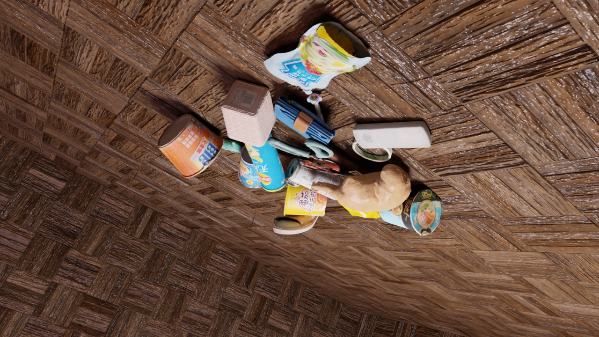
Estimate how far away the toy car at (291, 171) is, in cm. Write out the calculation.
Edge pixels: (293, 158), (295, 187)
Real size parallel to the image plane ≈ 7.3 cm
Apparent size = √((295 - 293)² + (187 - 158)²) = 29 px
Focal length ≈ 430 px
Distance from the camera = focal length · real size / apparent size = 430 · 7.3 / 29 = 108.2 cm
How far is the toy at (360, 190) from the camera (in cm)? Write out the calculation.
Edge pixels: (314, 190), (401, 168)
Real size parallel to the image plane ≈ 20.8 cm
Apparent size = √((401 - 314)² + (190 - 168)²) = 90 px
Distance from the camera = focal length · real size / apparent size = 430 · 20.8 / 90 = 99.4 cm
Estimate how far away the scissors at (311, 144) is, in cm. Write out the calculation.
Edge pixels: (267, 141), (333, 152)
Real size parallel to the image plane ≈ 14.6 cm
Apparent size = √((333 - 267)² + (152 - 141)²) = 67 px
Distance from the camera = focal length · real size / apparent size = 430 · 14.6 / 67 = 93.7 cm
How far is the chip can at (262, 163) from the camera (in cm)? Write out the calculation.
Edge pixels: (245, 143), (281, 189)
Real size parallel to the image plane ≈ 14.2 cm
Apparent size = √((281 - 245)² + (189 - 143)²) = 58 px
Distance from the camera = focal length · real size / apparent size = 430 · 14.2 / 58 = 105.3 cm
